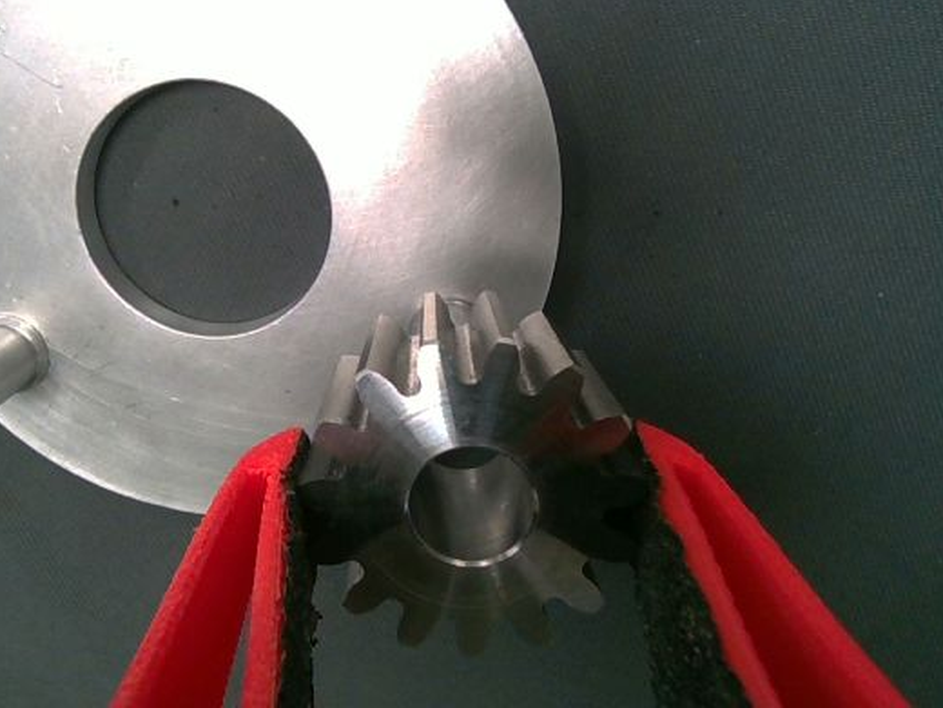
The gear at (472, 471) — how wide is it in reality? Approximately 0.039 m
